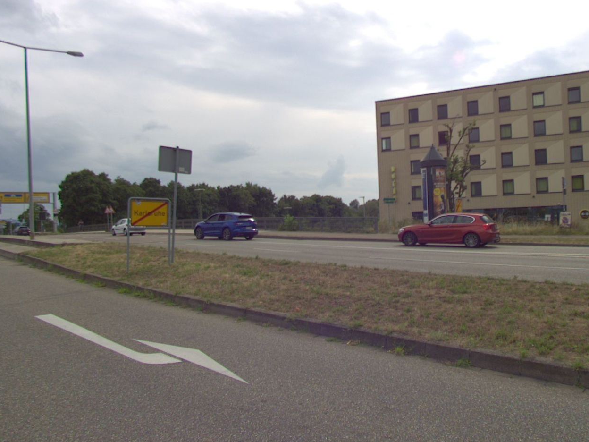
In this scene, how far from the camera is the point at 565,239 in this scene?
2150 cm

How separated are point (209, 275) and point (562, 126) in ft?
145

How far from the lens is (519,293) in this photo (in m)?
6.39

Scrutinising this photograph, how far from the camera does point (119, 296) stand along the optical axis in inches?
377

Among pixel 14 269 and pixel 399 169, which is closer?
pixel 14 269

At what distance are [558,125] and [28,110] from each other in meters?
43.4

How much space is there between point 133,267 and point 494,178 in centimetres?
4248

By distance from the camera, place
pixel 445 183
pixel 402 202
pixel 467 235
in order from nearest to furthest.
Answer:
pixel 467 235, pixel 445 183, pixel 402 202

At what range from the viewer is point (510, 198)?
4565 centimetres

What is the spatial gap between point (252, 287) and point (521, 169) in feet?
144

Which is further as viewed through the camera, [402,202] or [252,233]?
[402,202]

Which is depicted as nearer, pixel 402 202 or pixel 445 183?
pixel 445 183

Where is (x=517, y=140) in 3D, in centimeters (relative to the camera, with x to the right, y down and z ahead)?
(2225, -774, 4533)

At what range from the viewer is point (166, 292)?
8.96 m

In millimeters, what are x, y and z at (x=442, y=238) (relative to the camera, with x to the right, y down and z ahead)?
(6191, 721, 19202)

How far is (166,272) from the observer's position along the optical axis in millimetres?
11180

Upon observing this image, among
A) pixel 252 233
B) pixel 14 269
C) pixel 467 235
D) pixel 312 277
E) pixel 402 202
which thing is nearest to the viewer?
pixel 312 277

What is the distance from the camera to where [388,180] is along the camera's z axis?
5163cm

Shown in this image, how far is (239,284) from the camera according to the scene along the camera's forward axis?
354 inches

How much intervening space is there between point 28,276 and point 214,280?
6.84 meters

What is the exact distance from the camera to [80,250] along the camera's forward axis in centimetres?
1821

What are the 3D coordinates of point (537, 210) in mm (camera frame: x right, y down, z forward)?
(23953, -957, 44588)

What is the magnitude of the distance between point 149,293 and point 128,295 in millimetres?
649
